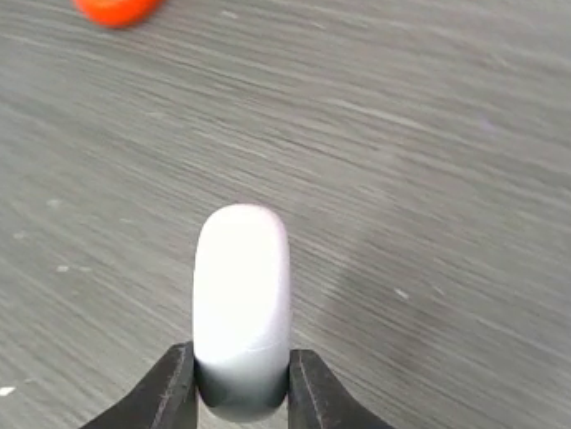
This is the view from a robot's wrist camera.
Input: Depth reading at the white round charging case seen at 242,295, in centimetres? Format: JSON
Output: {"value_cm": 12.9}
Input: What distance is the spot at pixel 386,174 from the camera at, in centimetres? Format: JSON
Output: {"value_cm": 23.1}
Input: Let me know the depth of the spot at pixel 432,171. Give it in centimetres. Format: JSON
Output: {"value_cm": 22.5}
